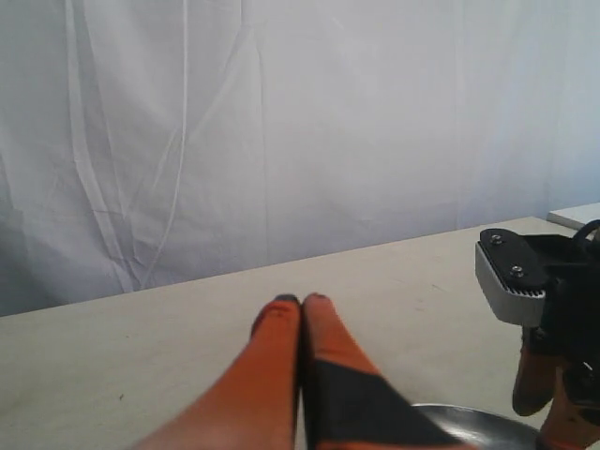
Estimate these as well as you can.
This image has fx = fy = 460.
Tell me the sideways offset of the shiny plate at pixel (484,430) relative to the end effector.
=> It's 167 millimeters right.
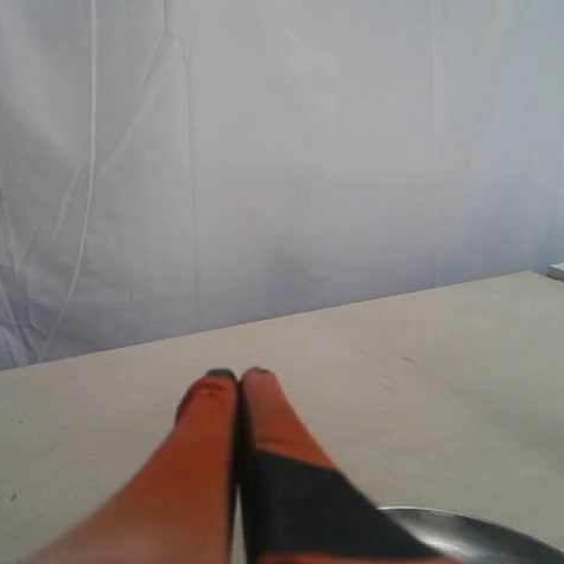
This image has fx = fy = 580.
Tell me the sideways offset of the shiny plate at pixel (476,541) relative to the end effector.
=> It's 173 millimeters right.
